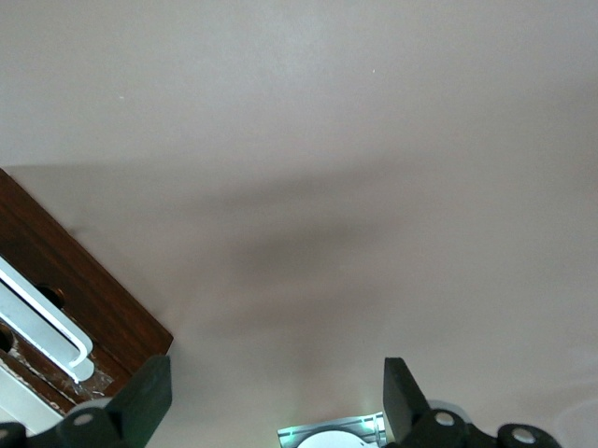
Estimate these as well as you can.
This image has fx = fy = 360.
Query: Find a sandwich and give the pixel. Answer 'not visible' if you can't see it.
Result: not visible
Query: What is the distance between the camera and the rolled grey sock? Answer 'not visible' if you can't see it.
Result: not visible
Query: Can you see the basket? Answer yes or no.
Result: No.
